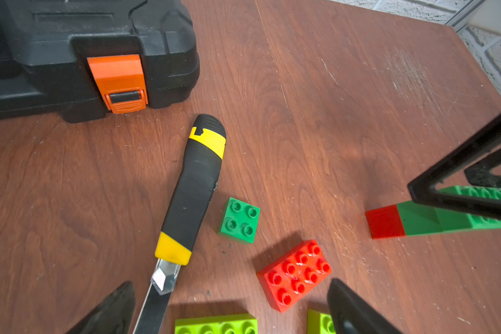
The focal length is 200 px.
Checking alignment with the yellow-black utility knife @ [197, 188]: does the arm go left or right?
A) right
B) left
B
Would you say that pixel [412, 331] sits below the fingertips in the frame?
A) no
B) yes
B
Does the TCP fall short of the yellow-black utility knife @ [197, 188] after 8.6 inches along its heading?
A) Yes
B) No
B
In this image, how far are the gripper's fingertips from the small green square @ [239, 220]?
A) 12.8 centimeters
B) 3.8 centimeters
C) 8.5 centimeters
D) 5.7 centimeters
C
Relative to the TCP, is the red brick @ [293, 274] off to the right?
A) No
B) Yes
B
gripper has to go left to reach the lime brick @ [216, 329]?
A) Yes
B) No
A
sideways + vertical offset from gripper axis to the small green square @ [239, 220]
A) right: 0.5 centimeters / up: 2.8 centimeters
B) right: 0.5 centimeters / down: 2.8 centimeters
B
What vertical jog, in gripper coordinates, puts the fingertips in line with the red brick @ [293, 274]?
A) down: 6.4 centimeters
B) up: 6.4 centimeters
A
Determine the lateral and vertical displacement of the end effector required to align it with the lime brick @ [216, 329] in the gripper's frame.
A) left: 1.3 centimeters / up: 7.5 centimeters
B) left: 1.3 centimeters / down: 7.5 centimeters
B
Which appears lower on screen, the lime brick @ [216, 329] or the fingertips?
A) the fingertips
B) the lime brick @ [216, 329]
B
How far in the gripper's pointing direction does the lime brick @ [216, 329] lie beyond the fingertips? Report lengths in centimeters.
2.0 centimeters
